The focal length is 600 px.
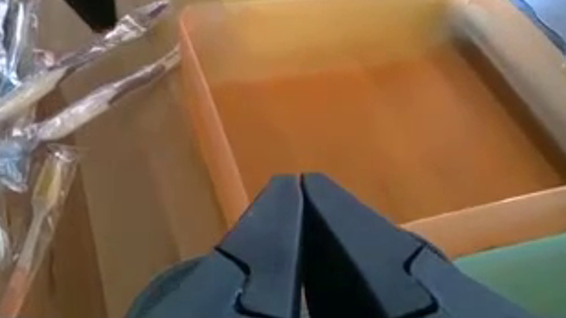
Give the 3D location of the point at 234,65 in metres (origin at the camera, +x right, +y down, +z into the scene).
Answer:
(-0.035, -0.068, 0.424)

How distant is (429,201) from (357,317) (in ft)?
1.085

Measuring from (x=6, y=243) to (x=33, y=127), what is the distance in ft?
0.232

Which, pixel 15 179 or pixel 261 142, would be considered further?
pixel 261 142

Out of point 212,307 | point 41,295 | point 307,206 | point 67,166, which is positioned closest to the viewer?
point 212,307

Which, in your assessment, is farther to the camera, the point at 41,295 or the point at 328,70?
the point at 328,70

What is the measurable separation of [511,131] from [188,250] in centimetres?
25.5

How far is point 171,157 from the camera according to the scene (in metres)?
0.375

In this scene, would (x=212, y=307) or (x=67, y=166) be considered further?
(x=67, y=166)

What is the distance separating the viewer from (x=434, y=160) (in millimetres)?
415

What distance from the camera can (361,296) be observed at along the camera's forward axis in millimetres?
70

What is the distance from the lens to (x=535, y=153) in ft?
1.425

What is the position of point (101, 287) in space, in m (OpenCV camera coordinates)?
(-0.095, 0.067, 0.315)

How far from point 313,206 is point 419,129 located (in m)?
0.354

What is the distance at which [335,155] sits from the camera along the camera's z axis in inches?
15.81

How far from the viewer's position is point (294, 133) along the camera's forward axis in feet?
1.341

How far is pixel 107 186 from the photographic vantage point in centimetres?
35.3

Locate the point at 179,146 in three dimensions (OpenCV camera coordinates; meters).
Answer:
(-0.067, -0.009, 0.382)

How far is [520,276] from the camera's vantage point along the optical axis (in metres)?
0.331

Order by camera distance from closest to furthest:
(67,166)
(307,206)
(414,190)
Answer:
(307,206), (67,166), (414,190)

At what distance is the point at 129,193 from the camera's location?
35.3cm

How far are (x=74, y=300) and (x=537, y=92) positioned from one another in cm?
34.3

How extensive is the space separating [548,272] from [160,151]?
23.5 centimetres
